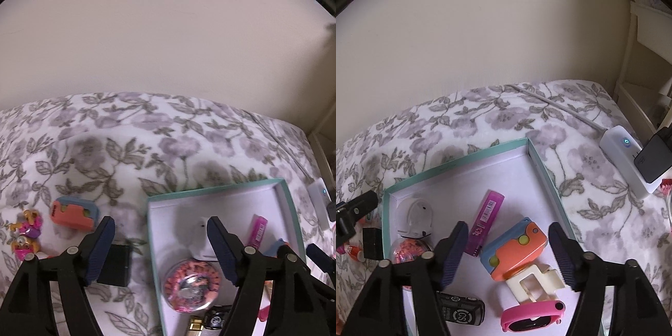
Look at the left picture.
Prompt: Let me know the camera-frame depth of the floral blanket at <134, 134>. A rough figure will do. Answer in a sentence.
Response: In camera coordinates, the floral blanket at <134, 134> has a depth of 273 millimeters.

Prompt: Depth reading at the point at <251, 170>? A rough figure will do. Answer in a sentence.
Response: Along the camera's viewing axis, the point at <251, 170> is 259 millimeters out.

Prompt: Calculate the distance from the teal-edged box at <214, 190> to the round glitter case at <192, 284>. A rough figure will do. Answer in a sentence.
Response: The teal-edged box at <214, 190> and the round glitter case at <192, 284> sit about 123 millimeters from each other.

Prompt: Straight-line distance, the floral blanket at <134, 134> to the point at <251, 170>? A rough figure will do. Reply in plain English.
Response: Straight-line distance, the floral blanket at <134, 134> to the point at <251, 170>: 218 millimeters.

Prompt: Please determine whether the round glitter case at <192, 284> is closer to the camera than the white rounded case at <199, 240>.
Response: Yes

